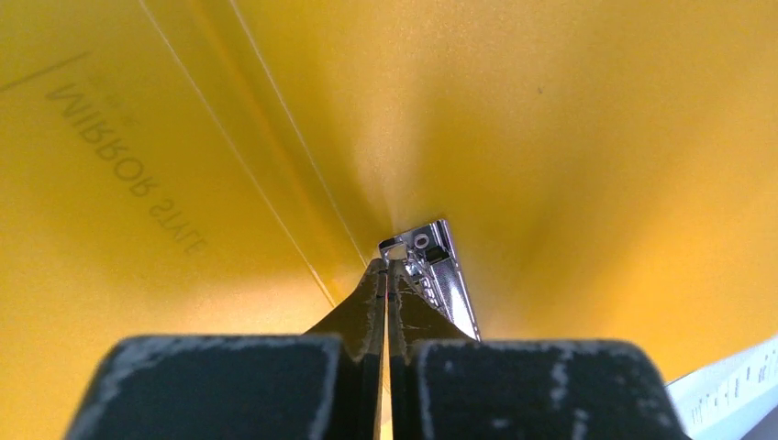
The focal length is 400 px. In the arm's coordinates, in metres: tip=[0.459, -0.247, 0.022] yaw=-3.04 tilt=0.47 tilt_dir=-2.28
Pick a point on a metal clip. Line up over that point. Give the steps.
Metal clip: at (422, 247)
Going straight down, the gripper lands at: (380, 257)
Gap right in the picture ≈ 0.018 m
Gap up in the picture ≈ 0.001 m
Picture right, in the arm's axes = (cos(yaw), sin(yaw)) = (cos(-3.04), sin(-3.04)) = (-0.995, -0.101)
Picture up, in the arm's axes = (-sin(yaw), cos(yaw)) = (0.101, -0.995)
Move = gap right · picture right + gap up · picture up = 0.018 · (-0.995, -0.101) + 0.001 · (0.101, -0.995) = (-0.018, -0.003) m
Target = tip + move = (0.459, -0.247) + (-0.018, -0.003) = (0.441, -0.250) m
Distance to move = √((-0.018)² + (-0.003)²) = 0.018 m
Lined up already (within 0.02 m)? 0.018 < 0.02, so yes
